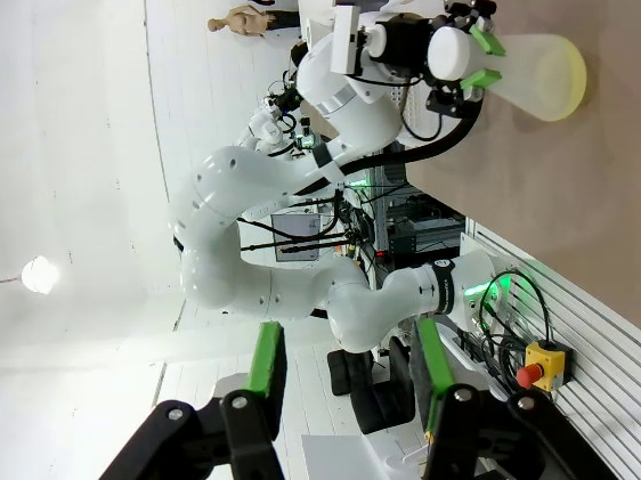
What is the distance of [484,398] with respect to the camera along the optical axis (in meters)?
0.10

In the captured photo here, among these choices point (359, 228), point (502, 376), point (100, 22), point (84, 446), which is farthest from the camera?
point (100, 22)

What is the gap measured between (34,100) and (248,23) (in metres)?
2.49

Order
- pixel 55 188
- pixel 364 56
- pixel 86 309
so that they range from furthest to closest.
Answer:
pixel 86 309
pixel 55 188
pixel 364 56

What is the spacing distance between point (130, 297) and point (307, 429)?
2.87 meters

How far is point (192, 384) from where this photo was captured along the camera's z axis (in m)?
3.12

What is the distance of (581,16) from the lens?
1.146 feet

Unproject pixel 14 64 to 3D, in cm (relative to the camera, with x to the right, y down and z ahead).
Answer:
(-340.8, -191.8, 338.7)

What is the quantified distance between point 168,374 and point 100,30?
11.482 ft

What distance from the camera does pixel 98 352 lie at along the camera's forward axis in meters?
3.52

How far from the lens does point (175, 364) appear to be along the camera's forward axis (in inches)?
132.92

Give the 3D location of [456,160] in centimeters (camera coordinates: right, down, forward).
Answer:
(25.4, -14.9, 73.7)

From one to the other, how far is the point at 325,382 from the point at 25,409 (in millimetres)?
2600

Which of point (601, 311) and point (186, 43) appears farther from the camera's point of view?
point (186, 43)

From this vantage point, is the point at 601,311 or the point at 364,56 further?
the point at 601,311

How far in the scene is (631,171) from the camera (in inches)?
13.16

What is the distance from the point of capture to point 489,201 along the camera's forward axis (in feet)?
2.10

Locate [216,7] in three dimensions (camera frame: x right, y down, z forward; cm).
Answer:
(-109.4, -239.7, 373.3)

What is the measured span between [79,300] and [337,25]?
4927 mm

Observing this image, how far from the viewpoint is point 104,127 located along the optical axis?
3.86 m

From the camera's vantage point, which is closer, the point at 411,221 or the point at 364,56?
the point at 364,56

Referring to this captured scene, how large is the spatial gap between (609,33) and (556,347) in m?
0.56

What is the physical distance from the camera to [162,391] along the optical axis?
10.032 ft
